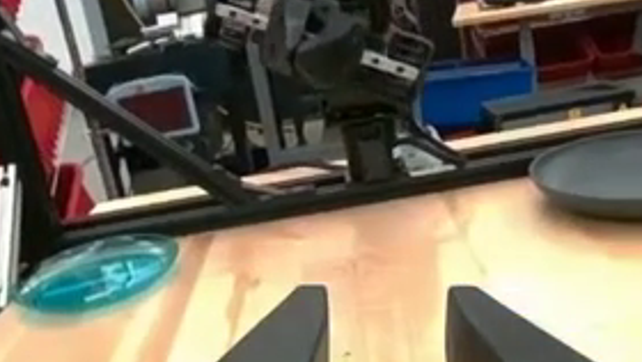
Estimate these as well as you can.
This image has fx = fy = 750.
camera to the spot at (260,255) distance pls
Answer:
70.0 cm
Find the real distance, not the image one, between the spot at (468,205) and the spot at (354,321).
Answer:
23.7 cm
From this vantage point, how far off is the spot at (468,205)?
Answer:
72.6 cm
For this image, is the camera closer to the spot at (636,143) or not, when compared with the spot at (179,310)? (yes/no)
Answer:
No
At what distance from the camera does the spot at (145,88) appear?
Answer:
299.2 cm
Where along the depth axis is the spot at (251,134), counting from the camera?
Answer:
335.5 cm
